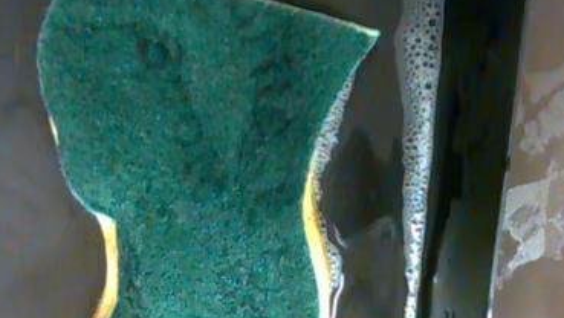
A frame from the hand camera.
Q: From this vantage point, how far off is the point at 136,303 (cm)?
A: Approximately 12 centimetres
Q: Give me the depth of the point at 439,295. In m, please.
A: Approximately 0.15 metres
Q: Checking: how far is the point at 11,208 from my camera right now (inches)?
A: Approximately 6 inches
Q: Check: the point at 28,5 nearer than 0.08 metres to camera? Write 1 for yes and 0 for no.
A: 0
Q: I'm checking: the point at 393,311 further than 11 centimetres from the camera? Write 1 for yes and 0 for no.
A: 1
